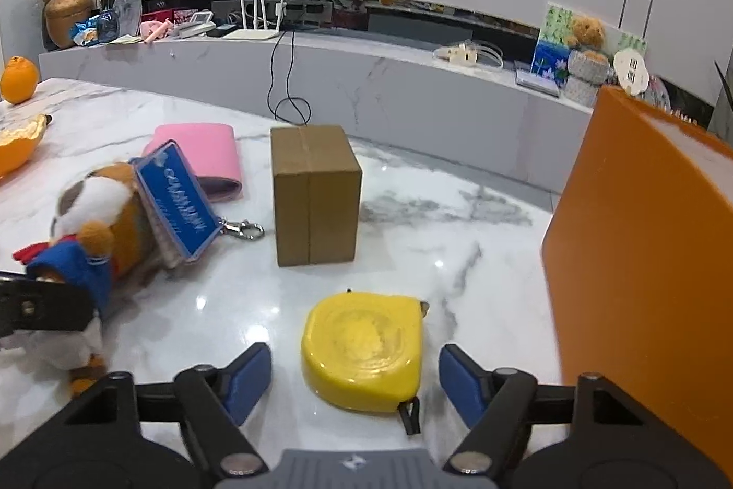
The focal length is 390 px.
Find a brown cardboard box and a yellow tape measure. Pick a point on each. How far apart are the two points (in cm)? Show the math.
Brown cardboard box: at (315, 193), depth ≈ 18.5 cm
Yellow tape measure: at (364, 350), depth ≈ 15.1 cm
Difference across the image ≈ 7.0 cm
Depth difference = 18.5 - 15.1 = 3.4 cm
Straight-line distance = √(difference across the image² + depth difference²) = √(7.0² + 3.4²) = 7.8 cm
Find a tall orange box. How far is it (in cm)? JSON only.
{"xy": [651, 271], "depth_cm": 11.3}
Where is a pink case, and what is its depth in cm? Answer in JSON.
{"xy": [202, 151], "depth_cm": 26.5}
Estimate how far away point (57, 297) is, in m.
0.107
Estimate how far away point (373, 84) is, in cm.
116.4
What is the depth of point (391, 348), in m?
0.153
